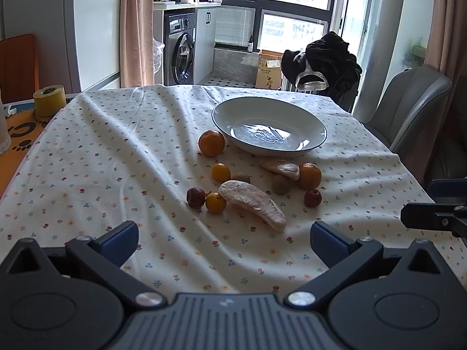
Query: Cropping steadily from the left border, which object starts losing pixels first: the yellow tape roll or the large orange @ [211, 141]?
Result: the yellow tape roll
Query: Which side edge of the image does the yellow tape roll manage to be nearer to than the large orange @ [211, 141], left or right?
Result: left
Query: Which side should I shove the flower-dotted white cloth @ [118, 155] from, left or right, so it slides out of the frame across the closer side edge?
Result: right
